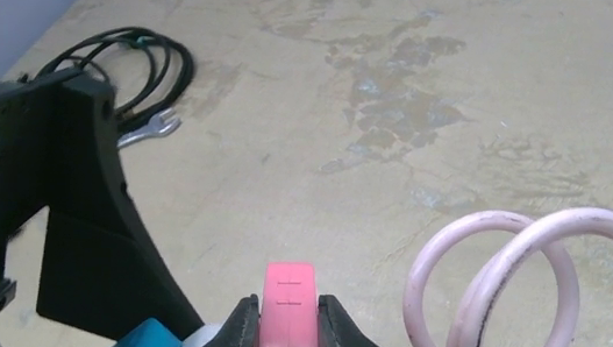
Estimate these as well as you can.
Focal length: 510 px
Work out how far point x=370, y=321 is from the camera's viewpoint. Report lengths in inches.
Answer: 11.9 in
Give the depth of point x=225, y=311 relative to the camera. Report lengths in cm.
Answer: 33.9 cm
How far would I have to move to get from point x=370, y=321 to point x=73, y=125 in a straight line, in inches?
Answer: 8.1 in
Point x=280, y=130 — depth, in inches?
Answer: 17.4 in
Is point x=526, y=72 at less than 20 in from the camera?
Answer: yes
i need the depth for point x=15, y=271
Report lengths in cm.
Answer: 42.8 cm
